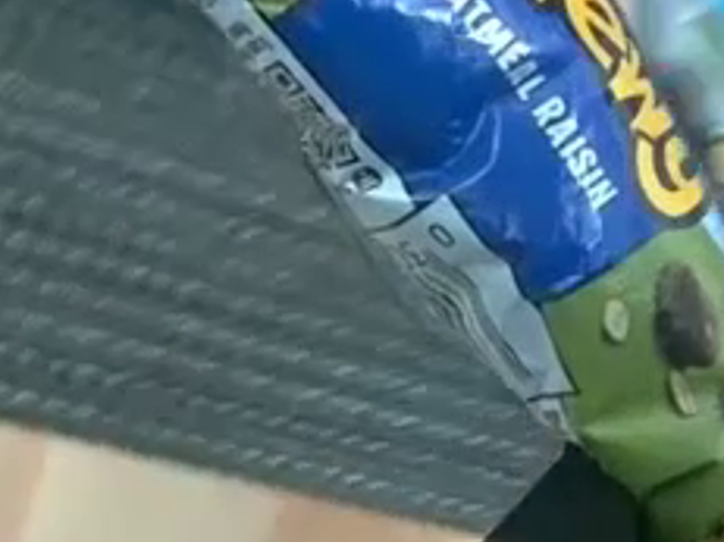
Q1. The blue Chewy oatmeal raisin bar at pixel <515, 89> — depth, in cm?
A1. Somewhere near 7.9 centimetres.

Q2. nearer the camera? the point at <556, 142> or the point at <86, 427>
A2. The point at <556, 142> is nearer.

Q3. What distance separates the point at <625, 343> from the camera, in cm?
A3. 8.0 centimetres, roughly.

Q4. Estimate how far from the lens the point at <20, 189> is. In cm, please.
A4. Its depth is about 21.6 centimetres.

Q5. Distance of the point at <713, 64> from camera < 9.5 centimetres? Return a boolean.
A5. false

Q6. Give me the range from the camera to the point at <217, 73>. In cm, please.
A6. Approximately 22.4 centimetres.

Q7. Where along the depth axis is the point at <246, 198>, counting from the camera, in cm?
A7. Looks like 22.2 centimetres.

